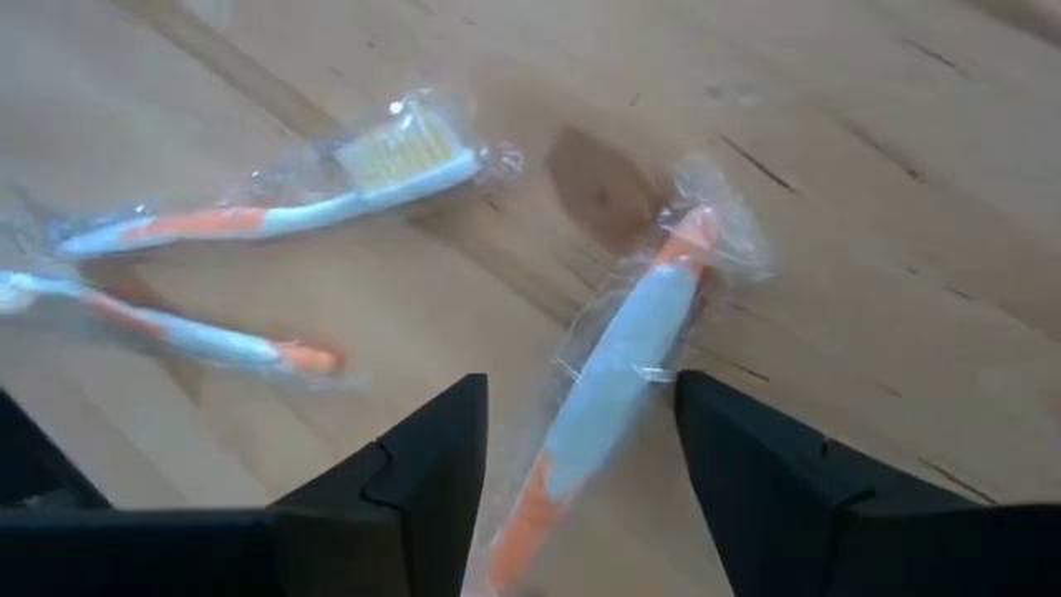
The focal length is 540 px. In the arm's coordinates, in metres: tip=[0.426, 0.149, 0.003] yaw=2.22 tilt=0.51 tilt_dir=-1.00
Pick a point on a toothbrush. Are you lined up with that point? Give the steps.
Toothbrush: at (609, 390)
Where the gripper would land: (602, 382)
Offset right in the picture ≈ 0.002 m
Offset up in the picture ≈ -0.001 m
Picture right, in the arm's axes = (cos(yaw), sin(yaw)) = (cos(2.22), sin(2.22)) = (-0.605, 0.797)
Picture up, in the arm's axes = (-sin(yaw), cos(yaw)) = (-0.797, -0.605)
Move = offset right · picture right + offset up · picture up = 0.002 · (-0.605, 0.797) + (-0.001) · (-0.797, -0.605) = (0.000, 0.002) m
Target = tip + move = (0.426, 0.149) + (0.000, 0.002) = (0.426, 0.151) m
Length of the move = √(0.000² + 0.002²) = 0.002 m
Lined up (within 0.02 m)? 0.002 < 0.02, so yes
